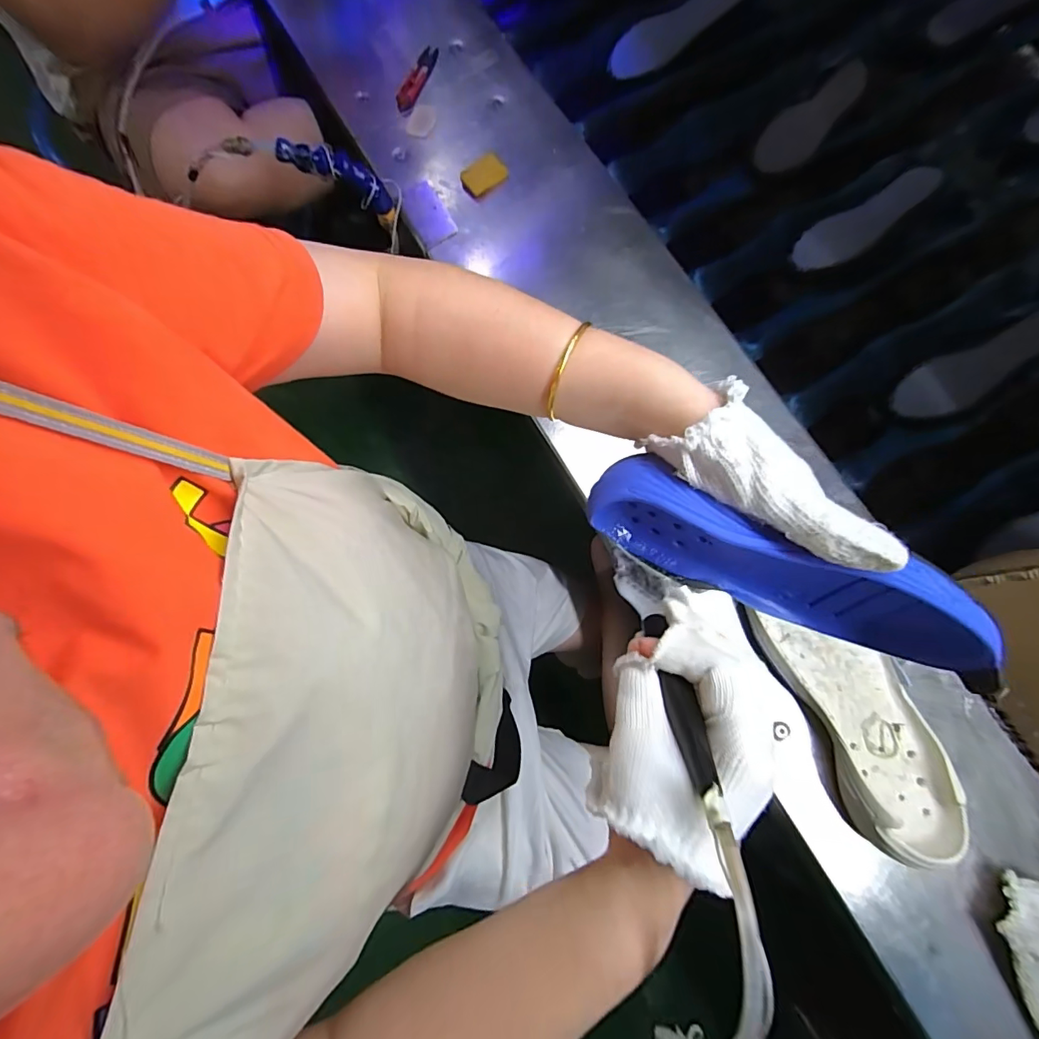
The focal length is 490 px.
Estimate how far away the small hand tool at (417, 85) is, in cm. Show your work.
Edge pixels: (434, 47), (399, 112)
Real span parallel to the image plane ≈ 9.6 cm
Apparent span = sqrt((434 - 399)^2 + (112 - 47)^2) = 74 px
Distance = focal length * real span / apparent span = 490 * 9.6 / 74 = 63.6 cm
